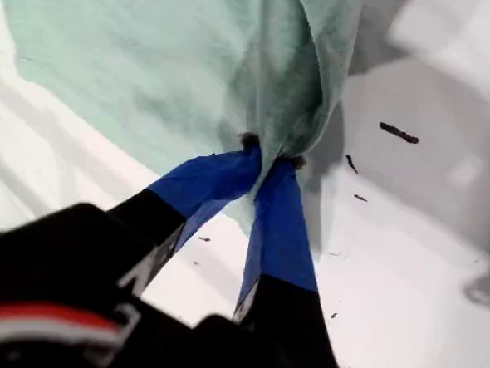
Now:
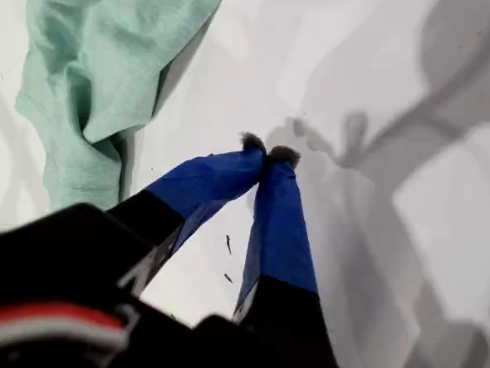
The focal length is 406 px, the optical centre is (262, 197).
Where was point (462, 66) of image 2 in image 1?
out of view
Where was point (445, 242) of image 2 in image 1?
out of view
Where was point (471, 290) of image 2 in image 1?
out of view
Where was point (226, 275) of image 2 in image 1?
[354, 199]
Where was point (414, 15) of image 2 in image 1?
out of view
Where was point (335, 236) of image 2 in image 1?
out of view
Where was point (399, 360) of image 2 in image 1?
out of view
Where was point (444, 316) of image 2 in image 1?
out of view
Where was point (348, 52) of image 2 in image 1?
out of view
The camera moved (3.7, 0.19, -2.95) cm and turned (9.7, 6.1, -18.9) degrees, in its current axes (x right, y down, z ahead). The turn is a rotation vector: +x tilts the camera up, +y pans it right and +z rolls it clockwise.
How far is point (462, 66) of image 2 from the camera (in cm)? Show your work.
Same point in image 1: out of view, so can't triangulate
Depth by eye ≈ 14.3 cm
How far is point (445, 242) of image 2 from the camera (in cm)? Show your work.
Same point in image 1: out of view, so can't triangulate
Depth by eye ≈ 15.6 cm
